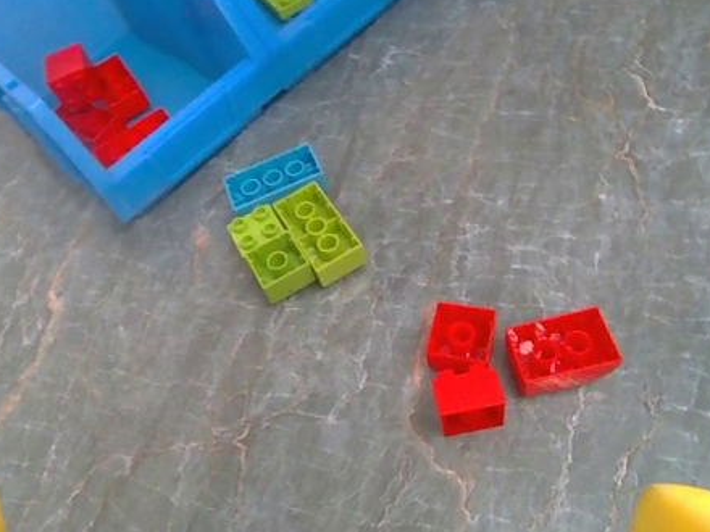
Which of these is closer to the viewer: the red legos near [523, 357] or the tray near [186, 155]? the red legos
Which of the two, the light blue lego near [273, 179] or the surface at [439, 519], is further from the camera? the light blue lego near [273, 179]
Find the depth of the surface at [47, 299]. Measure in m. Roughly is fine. 0.43 m
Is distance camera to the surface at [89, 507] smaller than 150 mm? no
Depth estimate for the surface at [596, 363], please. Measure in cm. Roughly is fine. 32 cm
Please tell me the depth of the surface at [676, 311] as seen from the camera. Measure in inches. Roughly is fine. 14 in
